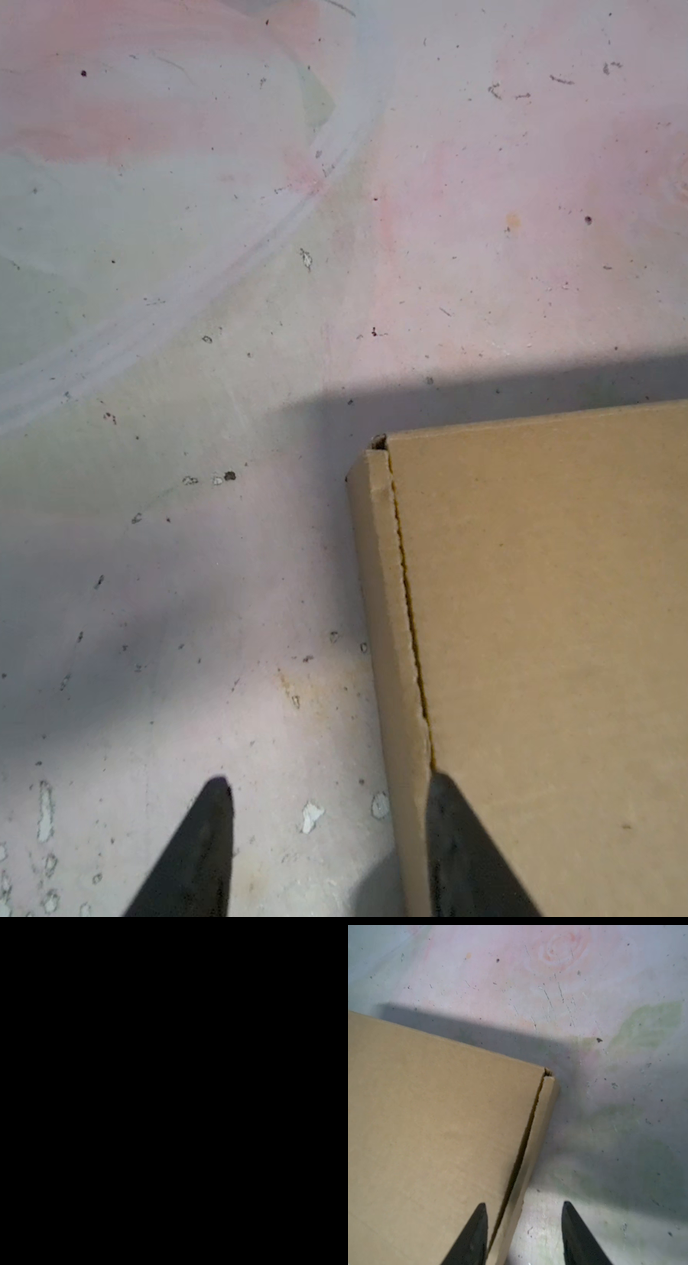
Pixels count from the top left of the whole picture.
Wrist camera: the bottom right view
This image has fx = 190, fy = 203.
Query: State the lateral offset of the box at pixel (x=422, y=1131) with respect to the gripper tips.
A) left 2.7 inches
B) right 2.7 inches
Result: A)
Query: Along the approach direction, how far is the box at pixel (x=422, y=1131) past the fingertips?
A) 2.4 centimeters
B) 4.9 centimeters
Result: B)
